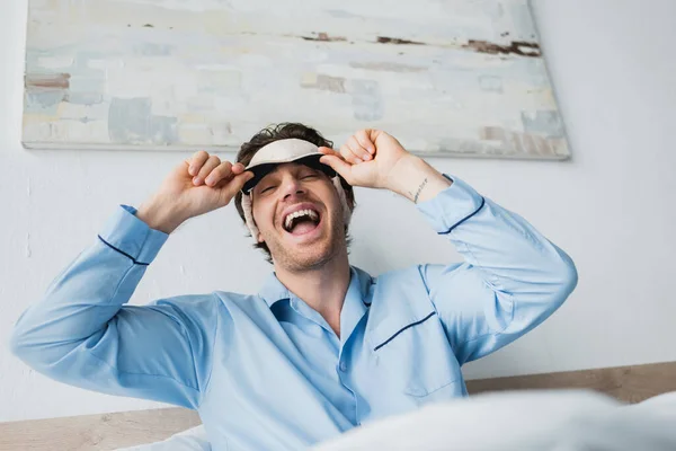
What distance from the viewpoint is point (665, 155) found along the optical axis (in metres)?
1.62

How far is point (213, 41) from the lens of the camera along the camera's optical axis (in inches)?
53.1

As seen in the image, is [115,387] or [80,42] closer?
[115,387]

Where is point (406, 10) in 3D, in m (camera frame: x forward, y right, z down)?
(1.54, 0.19, -0.59)

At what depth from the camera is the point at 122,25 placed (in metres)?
1.30

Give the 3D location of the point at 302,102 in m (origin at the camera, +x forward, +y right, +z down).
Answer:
(1.36, -0.09, -0.30)

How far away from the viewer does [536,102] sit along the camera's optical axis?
1546 millimetres

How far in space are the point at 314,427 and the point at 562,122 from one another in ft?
3.69

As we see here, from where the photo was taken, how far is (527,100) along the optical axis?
1540 millimetres

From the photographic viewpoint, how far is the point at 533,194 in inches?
57.5

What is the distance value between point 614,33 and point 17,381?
1.84 m

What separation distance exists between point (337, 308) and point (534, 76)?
95 cm

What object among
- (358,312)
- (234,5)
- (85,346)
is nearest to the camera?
(85,346)

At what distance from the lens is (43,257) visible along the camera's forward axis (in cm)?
111

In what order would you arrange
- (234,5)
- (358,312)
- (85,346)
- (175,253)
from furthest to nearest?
(234,5) → (175,253) → (358,312) → (85,346)

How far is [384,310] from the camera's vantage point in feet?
3.27

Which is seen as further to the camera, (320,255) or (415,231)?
(415,231)

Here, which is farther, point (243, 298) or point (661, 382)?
point (661, 382)

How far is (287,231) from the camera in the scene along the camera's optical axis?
104 centimetres

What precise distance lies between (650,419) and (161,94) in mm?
1193

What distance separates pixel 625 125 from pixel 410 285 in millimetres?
1001

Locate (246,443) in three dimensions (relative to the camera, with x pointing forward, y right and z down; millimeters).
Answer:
(864, -141, 335)

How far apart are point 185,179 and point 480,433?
2.56 feet
